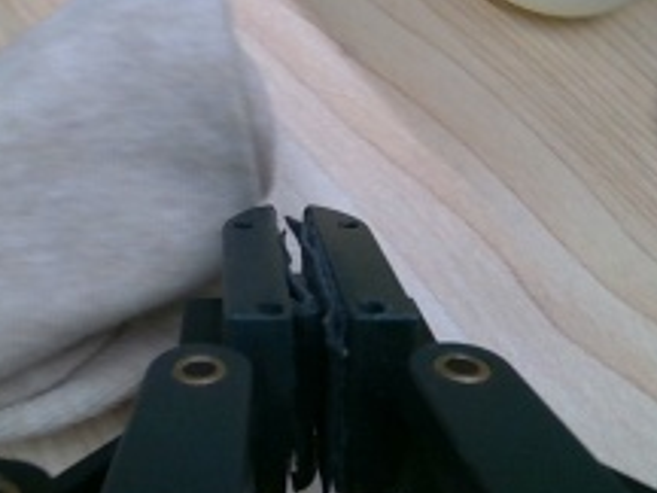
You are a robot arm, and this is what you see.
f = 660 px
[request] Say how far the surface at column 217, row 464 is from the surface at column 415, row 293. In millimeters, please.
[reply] I get 79 millimeters.
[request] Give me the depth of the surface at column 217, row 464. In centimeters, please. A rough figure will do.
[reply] 5 centimeters or so.
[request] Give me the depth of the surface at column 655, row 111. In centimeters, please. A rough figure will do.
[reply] The camera is 16 centimeters from the surface at column 655, row 111.
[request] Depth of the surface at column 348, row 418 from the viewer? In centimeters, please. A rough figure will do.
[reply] I'd estimate 7 centimeters.
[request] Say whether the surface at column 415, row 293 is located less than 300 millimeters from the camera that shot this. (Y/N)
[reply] Y
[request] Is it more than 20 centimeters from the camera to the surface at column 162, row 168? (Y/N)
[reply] N
